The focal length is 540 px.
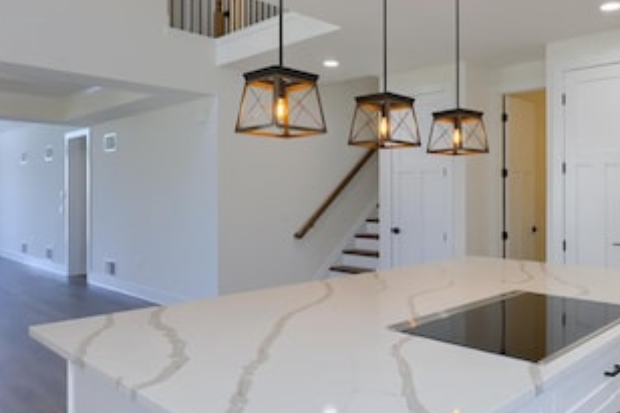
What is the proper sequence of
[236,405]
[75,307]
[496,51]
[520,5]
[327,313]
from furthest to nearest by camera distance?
[75,307] > [496,51] > [520,5] > [327,313] > [236,405]

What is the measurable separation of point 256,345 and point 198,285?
4.64 m

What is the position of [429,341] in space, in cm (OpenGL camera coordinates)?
(36, -39, -155)

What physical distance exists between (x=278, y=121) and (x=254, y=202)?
4.22m

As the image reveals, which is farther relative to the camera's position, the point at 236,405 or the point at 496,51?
the point at 496,51

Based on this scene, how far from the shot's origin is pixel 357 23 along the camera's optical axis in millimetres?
4000

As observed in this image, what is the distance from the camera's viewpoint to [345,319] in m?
1.87

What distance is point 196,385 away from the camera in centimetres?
128

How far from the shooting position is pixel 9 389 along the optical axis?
401 cm

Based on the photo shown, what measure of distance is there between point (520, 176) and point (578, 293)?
3457mm

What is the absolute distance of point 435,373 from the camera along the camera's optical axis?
4.20ft

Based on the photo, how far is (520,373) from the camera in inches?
49.0

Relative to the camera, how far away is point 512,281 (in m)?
2.53

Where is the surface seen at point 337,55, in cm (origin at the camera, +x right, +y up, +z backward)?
(28, 138, -495)

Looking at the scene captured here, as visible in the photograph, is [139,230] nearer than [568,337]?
No

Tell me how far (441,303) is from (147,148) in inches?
220

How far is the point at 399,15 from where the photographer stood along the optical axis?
148 inches

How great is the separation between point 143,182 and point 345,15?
409 cm

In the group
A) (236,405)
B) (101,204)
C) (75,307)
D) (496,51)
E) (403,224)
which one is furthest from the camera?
(101,204)

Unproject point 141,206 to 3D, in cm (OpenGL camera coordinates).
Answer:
(-200, 1, -713)

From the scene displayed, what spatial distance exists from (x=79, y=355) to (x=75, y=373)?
0.22m

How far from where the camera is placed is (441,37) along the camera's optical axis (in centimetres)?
425

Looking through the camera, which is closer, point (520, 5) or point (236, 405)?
point (236, 405)
